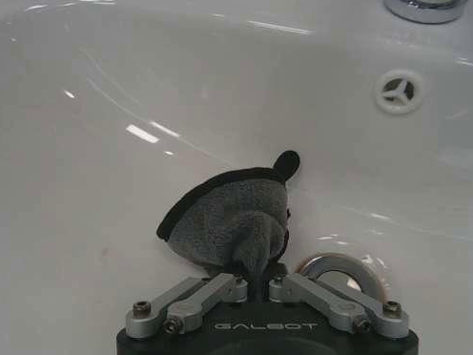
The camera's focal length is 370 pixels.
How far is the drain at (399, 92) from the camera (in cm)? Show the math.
True span ≈ 2.8 cm
Edges: (375, 92), (423, 92)
Span in the image = 423 - 375 = 48 px
Depth = focal length * true span / span in the image = 370 * 2.8 / 48 = 21.6 cm
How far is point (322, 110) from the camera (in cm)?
24.8
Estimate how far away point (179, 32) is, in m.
0.254
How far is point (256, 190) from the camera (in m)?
0.205
